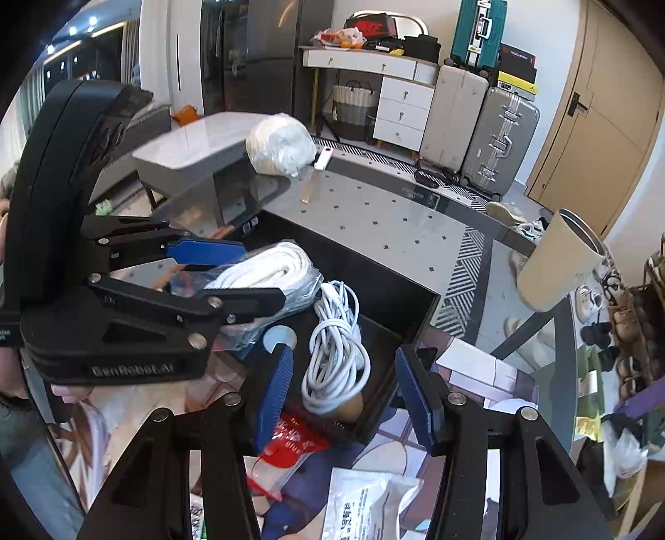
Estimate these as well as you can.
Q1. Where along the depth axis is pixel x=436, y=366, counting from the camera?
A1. Roughly 0.22 m.

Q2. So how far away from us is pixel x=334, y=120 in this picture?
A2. Roughly 1.70 m.

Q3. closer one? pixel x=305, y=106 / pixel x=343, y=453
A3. Pixel x=343, y=453.

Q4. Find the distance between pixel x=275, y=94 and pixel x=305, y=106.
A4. Roughly 0.27 m.

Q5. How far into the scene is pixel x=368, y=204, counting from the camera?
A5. Roughly 0.38 m.

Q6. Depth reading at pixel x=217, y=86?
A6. Roughly 1.72 m.

